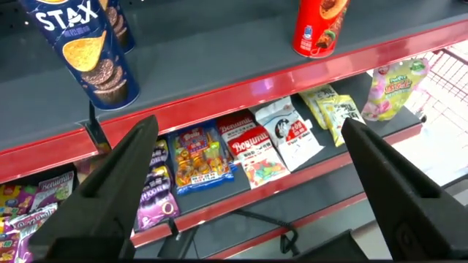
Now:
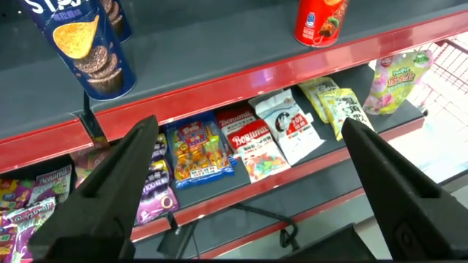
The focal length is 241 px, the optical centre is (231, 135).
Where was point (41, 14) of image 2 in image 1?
[52, 31]
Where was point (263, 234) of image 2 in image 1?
[264, 240]
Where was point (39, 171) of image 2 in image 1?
[42, 178]
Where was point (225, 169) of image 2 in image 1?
[225, 175]
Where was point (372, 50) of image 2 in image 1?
[371, 59]
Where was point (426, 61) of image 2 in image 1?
[423, 68]
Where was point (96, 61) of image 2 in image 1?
[102, 73]
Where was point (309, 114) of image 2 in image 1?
[308, 120]
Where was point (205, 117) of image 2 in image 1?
[206, 124]
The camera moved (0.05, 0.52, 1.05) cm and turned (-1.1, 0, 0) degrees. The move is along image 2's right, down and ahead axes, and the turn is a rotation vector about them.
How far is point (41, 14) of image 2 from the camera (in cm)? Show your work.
Match in image 1: (52, 31)
Lens distortion: small
With the camera's turn undone = (52, 31) rotated by (1.1, 0, 0) degrees = (50, 25)
Shift in y = 25 − 14 = 11 px
Pixels from centre = 25 − 135 = -110 px
Depth = (focal length × move down − pixels from centre × move ahead) ÷ shift = (241 × 0.52 − (-110) × 1.05) ÷ 11 = (125.32 − (-115.5)) ÷ 11 = 240.82 ÷ 11 = 21.9 cm
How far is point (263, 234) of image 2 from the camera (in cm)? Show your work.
Match in image 1: (264, 240)
Lens distortion: small
With the camera's turn undone = (264, 240) rotated by (1.1, 0, 0) degrees = (264, 235)
Shift in x = 264 − 263 = 1 px, too small to triangulate
Estimated depth ≈ 102.5 cm
